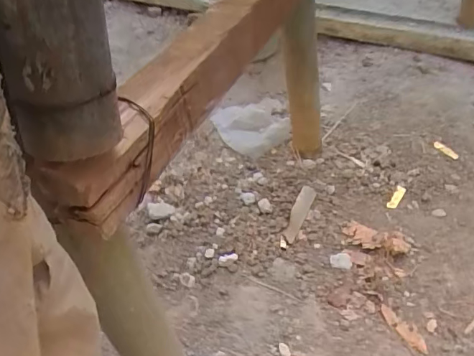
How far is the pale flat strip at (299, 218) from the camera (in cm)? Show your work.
Edges: (312, 187), (287, 243)
True size ≈ 10.8 cm
Apparent size = √((312 - 287)² + (243 - 187)²) = 61 px
Focal length ≈ 440 px
Distance from the camera = focal length · true size / apparent size = 440 · 10.8 / 61 = 77.9 cm
